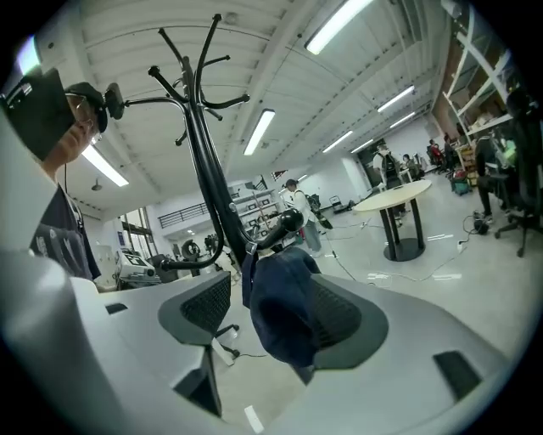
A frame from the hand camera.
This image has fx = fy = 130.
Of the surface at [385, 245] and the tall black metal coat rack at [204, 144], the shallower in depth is the tall black metal coat rack at [204, 144].
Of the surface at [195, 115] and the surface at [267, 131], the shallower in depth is the surface at [195, 115].
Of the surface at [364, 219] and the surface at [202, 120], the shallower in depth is the surface at [202, 120].
